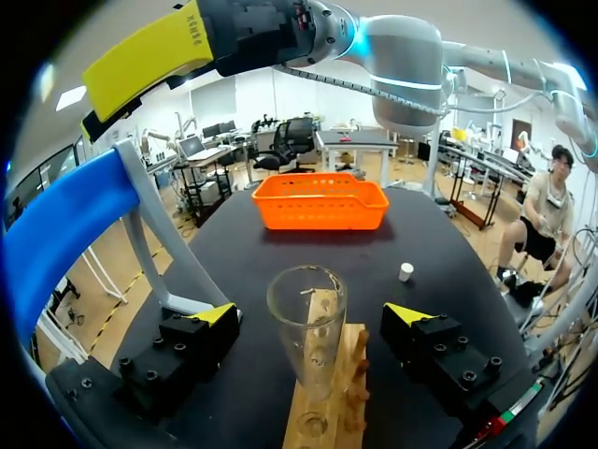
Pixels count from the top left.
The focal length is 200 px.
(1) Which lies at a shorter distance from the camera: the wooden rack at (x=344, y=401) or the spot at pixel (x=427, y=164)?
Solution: The wooden rack at (x=344, y=401).
